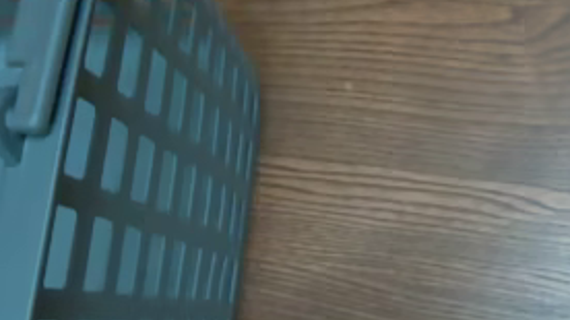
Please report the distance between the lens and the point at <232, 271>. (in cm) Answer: About 40.8 cm.
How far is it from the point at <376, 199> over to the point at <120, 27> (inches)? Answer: About 9.1 in.
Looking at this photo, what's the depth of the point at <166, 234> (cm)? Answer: About 30.8 cm.
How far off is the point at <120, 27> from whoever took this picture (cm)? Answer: About 25.4 cm.
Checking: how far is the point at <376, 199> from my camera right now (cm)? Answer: About 43.7 cm.
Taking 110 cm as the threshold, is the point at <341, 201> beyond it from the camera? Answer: No.
